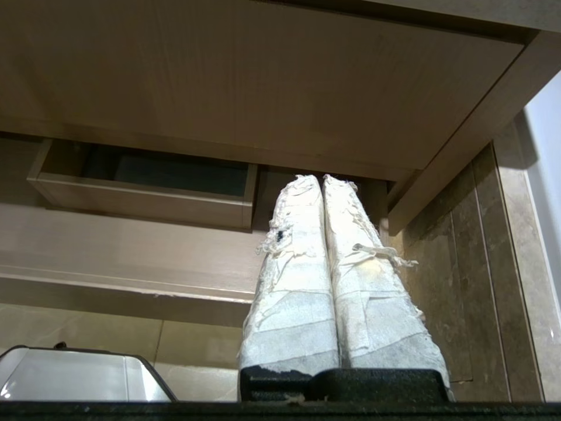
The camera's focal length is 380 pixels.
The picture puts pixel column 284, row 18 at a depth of 389 mm.
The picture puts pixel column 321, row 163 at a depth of 647 mm.
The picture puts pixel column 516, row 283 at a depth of 492 mm.
